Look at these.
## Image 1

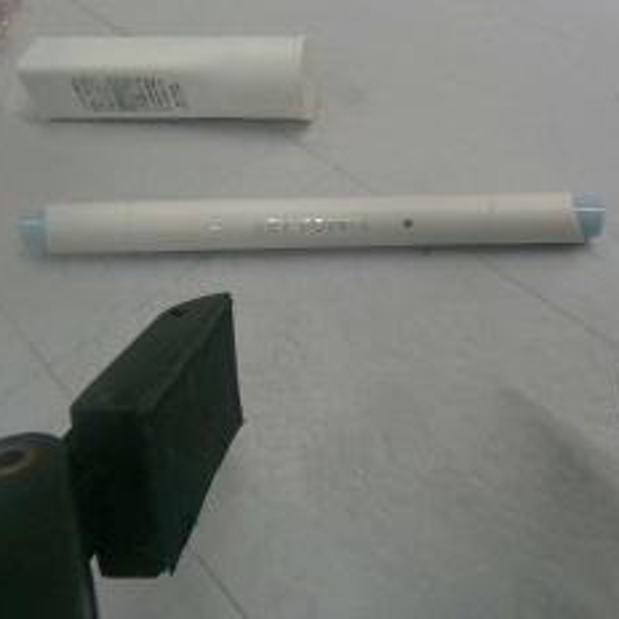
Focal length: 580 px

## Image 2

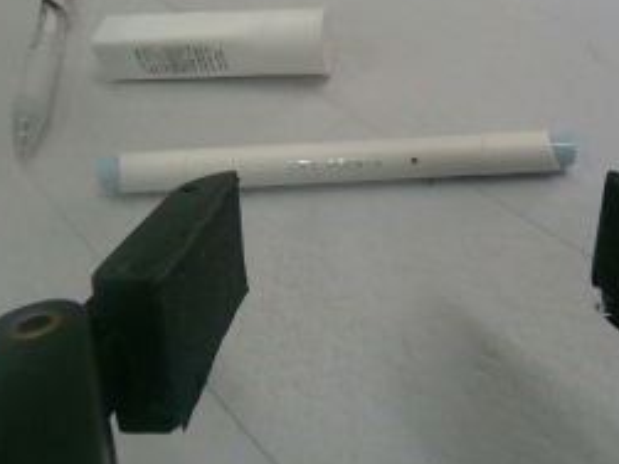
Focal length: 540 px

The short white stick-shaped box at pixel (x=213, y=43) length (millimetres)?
Roughly 89mm at its longest.

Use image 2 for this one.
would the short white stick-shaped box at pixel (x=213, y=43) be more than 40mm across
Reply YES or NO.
NO

